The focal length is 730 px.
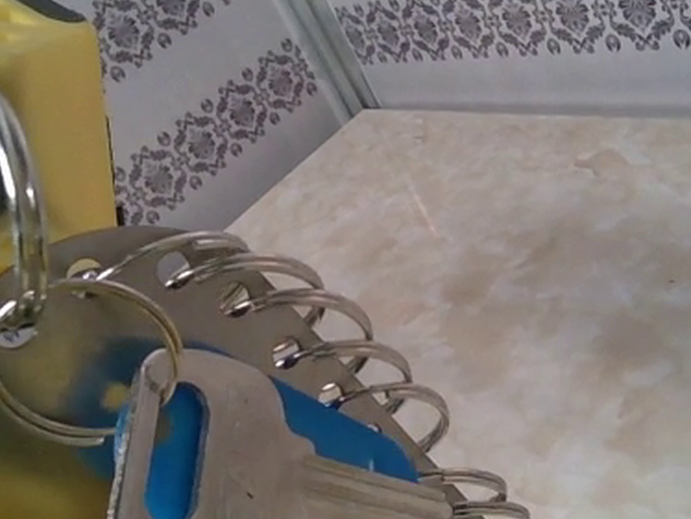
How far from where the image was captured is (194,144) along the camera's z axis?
796 mm

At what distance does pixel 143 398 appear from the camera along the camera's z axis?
3.11 inches

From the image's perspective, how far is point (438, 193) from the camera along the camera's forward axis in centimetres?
61.1

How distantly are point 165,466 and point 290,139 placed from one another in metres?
0.799

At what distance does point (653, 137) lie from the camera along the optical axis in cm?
52.1

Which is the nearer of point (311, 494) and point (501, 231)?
point (311, 494)

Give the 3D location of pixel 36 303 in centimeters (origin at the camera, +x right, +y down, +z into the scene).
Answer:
(-3.4, 0.5, 8.1)

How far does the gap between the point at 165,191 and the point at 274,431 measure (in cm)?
72.2

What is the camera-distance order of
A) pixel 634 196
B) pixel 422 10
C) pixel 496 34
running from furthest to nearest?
pixel 422 10 > pixel 496 34 > pixel 634 196

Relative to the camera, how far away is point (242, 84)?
2.679 feet

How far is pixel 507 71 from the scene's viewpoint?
2.237 feet

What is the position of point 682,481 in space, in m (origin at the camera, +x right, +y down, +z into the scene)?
(0.149, 0.098, 0.306)

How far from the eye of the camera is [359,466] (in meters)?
0.103

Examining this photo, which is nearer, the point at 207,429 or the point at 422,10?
the point at 207,429

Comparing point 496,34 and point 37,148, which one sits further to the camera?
point 496,34

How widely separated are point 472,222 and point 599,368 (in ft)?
0.644

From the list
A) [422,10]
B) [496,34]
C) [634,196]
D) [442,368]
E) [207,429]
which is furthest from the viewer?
[422,10]

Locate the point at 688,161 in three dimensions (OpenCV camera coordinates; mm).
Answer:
(231, -66, 480)

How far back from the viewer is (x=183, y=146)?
789 millimetres

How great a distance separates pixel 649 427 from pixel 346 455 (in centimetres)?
28.0

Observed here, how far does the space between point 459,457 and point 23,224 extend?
336 millimetres

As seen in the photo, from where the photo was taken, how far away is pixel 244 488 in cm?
8.3
